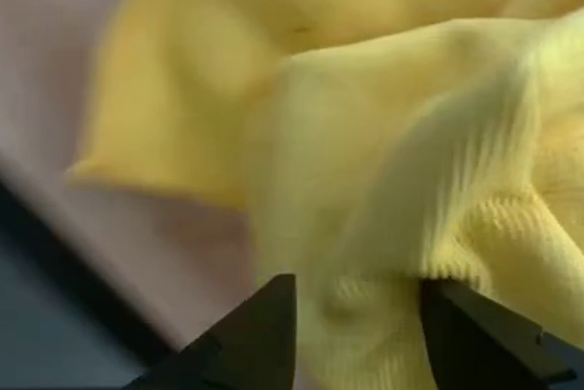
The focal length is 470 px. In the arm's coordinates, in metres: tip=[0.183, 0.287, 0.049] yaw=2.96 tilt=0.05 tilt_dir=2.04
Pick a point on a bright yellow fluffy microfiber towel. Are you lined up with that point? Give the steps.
Bright yellow fluffy microfiber towel: pixel (477, 119)
Going straight down, the gripper lands at: (366, 289)
Offset right in the picture ≈ 0.021 m
Offset up in the picture ≈ 0.040 m
Picture right, in the arm's axes = (cos(yaw), sin(yaw)) = (cos(2.96), sin(2.96)) = (-0.984, 0.181)
Picture up, in the arm's axes = (-sin(yaw), cos(yaw)) = (-0.181, -0.984)
Move = offset right × picture right + offset up × picture up = 0.021 × (-0.984, 0.181) + 0.040 × (-0.181, -0.984) = (-0.028, -0.036) m
Target = tip + move = (0.183, 0.287) + (-0.028, -0.036) = (0.155, 0.251) m
Distance to move = √((-0.028)² + (-0.036)²) = 0.046 m
Lined up (within 0.02 m)? 0.046 ≥ 0.02, so no
